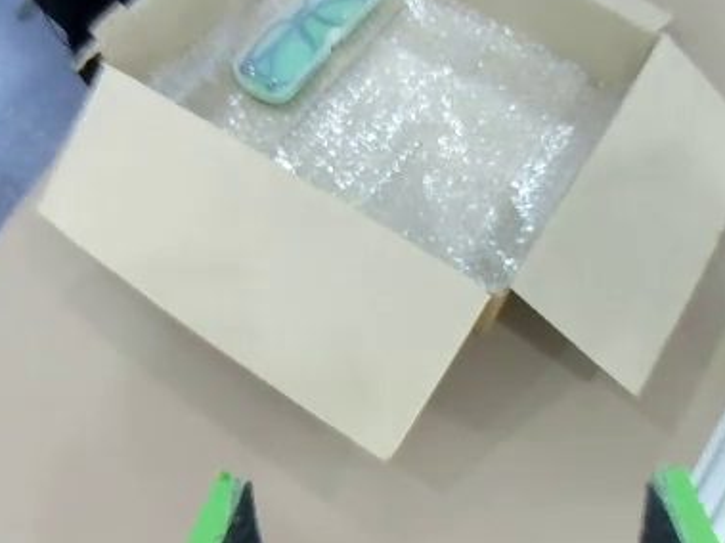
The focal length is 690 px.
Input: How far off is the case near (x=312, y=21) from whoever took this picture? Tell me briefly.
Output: Looks like 57.9 centimetres.
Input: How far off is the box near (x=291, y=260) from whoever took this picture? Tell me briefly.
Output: Looks like 45.3 centimetres.
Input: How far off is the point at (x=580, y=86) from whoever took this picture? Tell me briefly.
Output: Looks like 56.3 centimetres.
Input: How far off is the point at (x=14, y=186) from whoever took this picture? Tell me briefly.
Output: Looks like 159.8 centimetres.
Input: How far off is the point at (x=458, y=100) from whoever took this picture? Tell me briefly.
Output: Looks like 57.0 centimetres.
